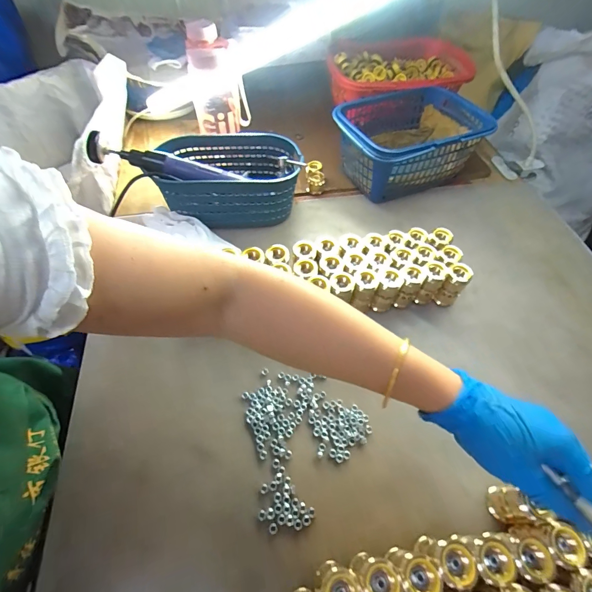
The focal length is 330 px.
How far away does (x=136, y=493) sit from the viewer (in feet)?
1.049

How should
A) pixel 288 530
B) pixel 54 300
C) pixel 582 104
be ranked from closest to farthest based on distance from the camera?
pixel 54 300, pixel 288 530, pixel 582 104

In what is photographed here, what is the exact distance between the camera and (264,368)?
1.326 ft

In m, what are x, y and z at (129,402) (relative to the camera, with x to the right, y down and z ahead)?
(-0.182, 0.117, 0.360)

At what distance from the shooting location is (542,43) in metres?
0.859

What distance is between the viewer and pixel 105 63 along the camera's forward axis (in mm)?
574

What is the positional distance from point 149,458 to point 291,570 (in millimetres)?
172

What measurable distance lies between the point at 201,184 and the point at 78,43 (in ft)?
1.406

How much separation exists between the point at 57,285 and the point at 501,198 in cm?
67.0

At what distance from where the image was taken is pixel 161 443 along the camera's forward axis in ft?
1.129

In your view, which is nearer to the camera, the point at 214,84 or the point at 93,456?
the point at 93,456

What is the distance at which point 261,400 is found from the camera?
380 millimetres

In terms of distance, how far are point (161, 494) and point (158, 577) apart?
6.4 cm

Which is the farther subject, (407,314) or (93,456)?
(407,314)

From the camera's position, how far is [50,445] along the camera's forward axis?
32.4 cm

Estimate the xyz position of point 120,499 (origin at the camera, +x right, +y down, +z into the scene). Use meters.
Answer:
(-0.169, 0.196, 0.316)

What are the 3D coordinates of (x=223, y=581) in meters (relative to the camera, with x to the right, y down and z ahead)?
(-0.065, 0.254, 0.292)

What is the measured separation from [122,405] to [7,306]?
221 millimetres

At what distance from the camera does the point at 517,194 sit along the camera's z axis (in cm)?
60.0

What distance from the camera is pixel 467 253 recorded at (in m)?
0.498

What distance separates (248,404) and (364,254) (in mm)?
244

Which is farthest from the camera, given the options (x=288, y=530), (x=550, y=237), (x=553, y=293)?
(x=550, y=237)

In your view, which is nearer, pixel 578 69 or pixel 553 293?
pixel 553 293
